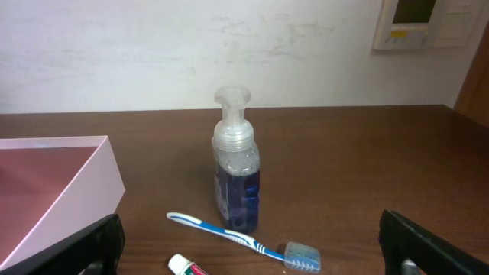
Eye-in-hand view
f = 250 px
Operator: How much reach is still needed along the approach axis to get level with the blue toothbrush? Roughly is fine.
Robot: Around 10 centimetres
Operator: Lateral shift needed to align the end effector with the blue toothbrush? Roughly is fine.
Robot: Right 6 centimetres
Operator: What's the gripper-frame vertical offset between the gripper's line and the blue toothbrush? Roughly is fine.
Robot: Down 15 centimetres
